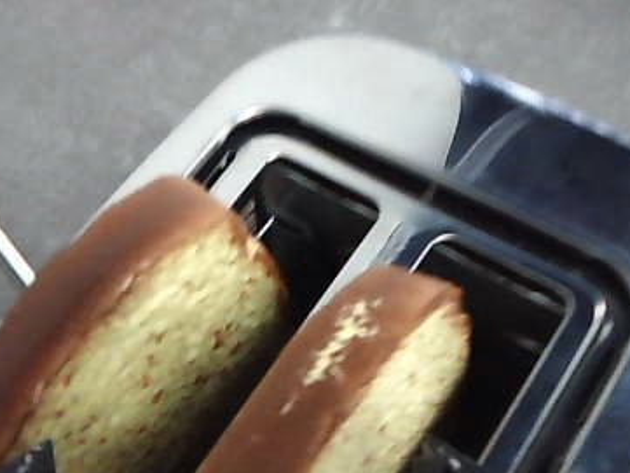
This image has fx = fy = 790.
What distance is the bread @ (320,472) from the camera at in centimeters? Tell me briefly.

The bread @ (320,472) appears at a camera distance of 14.4 cm.

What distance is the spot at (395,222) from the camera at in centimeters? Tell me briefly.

The spot at (395,222) appears at a camera distance of 21.8 cm.

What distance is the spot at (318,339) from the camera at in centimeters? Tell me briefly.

The spot at (318,339) appears at a camera distance of 15.7 cm.

